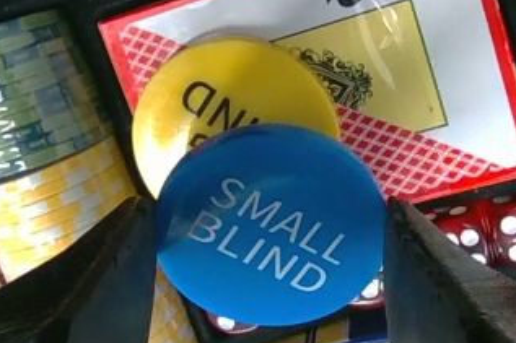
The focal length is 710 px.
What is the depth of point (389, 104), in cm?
16.6
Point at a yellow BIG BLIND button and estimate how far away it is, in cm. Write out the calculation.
Pixel: (231, 82)
Edge pixels: (132, 132), (314, 76)
Span in the image = sqrt((314 - 132)**2 + (132 - 76)**2) = 190 px
True span ~ 4.6 cm
Depth = focal length * true span / span in the image = 710 * 4.6 / 190 = 17.2 cm
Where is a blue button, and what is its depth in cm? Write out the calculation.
Pixel: (271, 199)
Edge pixels: (271, 124), (271, 325)
Span in the image = 325 - 124 = 201 px
True span ~ 4.3 cm
Depth = focal length * true span / span in the image = 710 * 4.3 / 201 = 15.2 cm
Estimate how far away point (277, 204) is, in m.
0.142
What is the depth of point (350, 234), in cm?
14.3
